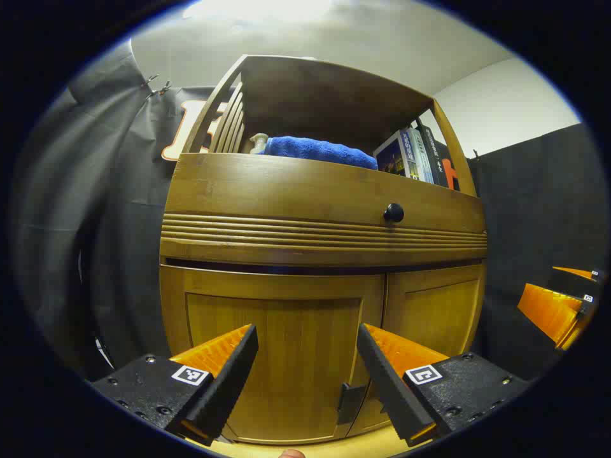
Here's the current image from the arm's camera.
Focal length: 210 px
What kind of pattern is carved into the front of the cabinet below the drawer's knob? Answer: It has a band of parallel horizontal grooves.
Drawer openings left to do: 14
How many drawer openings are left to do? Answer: 14 drawer openings
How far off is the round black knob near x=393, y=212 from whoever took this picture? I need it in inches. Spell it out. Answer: nine inches
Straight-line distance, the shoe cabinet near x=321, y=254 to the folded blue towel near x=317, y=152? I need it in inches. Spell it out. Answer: seven inches
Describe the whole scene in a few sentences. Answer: A wooden cabinet stands in front of dark hanging sheets, with a drawer above two doors and an open shelf on top. A blue cloth and some upright books sit on the shelf. Black and orange gripper fingers reach in from the bottom of the view.
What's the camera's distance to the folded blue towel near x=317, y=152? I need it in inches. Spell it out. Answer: eleven inches
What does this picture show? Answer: It shows a fisheye view of a wooden cabinet with a gripper's fingers in front of it.
